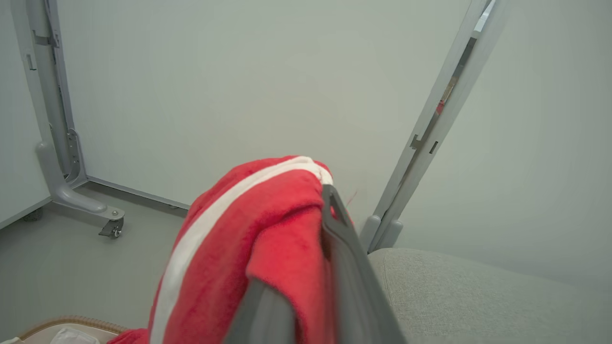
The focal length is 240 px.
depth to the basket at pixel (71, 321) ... 37.8 centimeters
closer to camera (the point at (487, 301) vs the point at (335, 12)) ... the point at (487, 301)
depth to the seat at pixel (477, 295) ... 36.3 centimeters
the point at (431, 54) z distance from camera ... 53.2 centimeters
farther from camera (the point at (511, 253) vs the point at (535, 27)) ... the point at (511, 253)
